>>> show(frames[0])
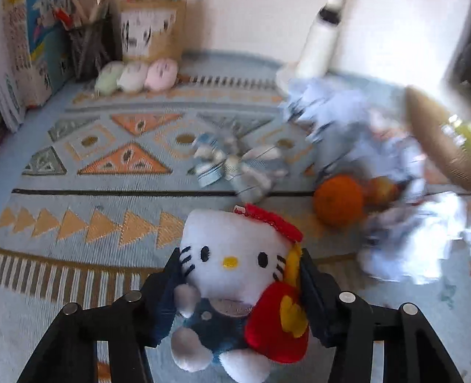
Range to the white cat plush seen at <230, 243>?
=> 9.6 centimetres
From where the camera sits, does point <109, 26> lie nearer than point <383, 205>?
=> no
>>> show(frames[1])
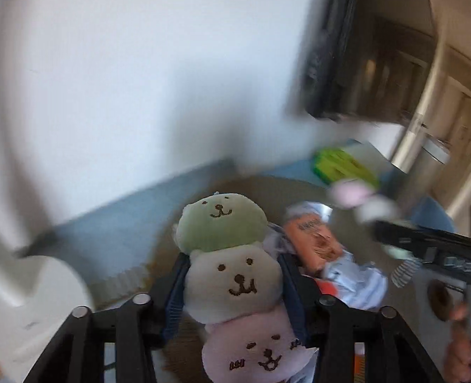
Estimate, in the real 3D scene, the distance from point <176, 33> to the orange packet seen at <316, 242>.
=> 24.2 centimetres
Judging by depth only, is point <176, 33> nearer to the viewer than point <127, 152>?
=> yes
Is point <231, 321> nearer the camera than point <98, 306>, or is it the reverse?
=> point <231, 321>
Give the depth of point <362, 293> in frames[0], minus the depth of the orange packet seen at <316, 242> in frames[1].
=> -5.8 centimetres
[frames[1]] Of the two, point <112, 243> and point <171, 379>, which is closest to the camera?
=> point <171, 379>
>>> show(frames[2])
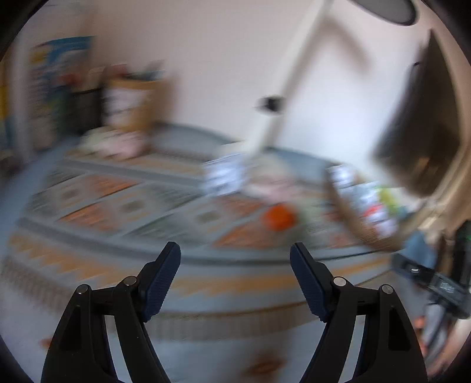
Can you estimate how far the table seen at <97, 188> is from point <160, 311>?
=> 17.8 centimetres
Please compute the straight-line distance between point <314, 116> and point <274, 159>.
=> 17.0 centimetres
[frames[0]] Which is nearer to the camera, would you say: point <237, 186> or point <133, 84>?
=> point <237, 186>
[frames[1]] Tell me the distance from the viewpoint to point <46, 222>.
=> 17.6 centimetres
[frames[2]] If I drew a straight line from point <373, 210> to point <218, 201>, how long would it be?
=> 32.4 centimetres
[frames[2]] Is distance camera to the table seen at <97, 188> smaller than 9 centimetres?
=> no
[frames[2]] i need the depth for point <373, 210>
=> 30.2 centimetres
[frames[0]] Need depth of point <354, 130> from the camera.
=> 16.8 centimetres
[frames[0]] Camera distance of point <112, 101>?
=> 23.9 centimetres
